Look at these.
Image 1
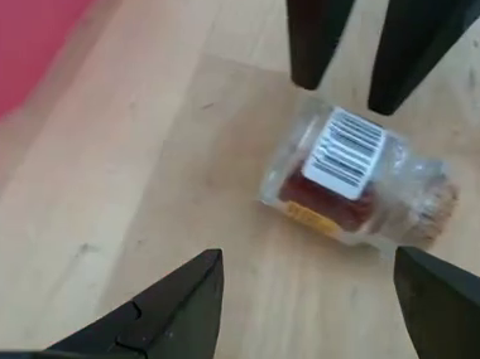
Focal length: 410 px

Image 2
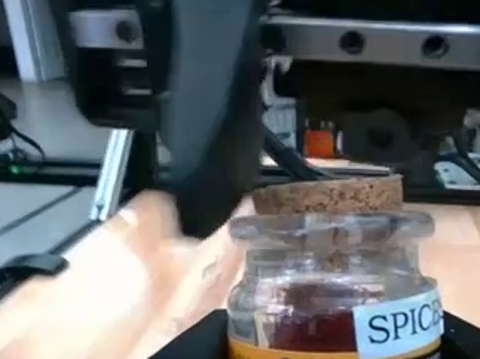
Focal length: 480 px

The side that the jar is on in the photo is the right.
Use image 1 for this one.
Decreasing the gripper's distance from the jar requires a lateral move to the right.
